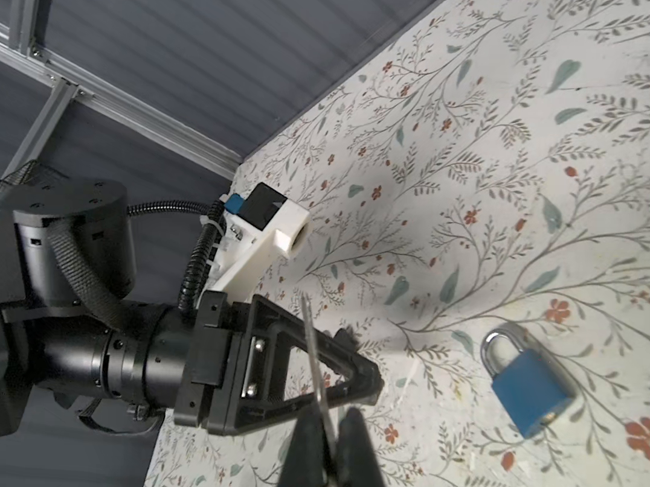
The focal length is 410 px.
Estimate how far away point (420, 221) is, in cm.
40.2
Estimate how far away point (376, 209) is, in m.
0.467
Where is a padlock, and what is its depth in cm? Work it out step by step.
Position in the image: (533, 388)
Edges: (488, 333), (554, 417)
Size in pixels = √((554 - 488)² + (417 - 333)²) = 107 px
Actual size ≈ 6.8 cm
Distance = focal length × actual size / size in pixels = 410 × 6.8 / 107 = 26.1 cm
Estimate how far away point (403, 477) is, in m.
0.309
